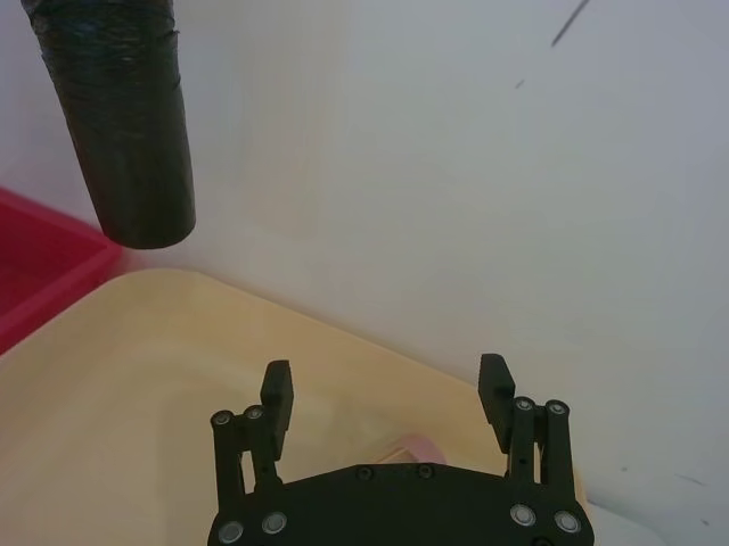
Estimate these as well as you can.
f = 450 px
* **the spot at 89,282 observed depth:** 318 millimetres
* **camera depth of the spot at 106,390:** 307 millimetres
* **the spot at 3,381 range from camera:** 237 millimetres
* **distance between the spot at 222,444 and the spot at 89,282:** 242 millimetres
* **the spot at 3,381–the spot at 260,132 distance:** 204 millimetres
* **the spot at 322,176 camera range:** 300 millimetres
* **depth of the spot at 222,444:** 136 millimetres
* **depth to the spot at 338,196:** 303 millimetres
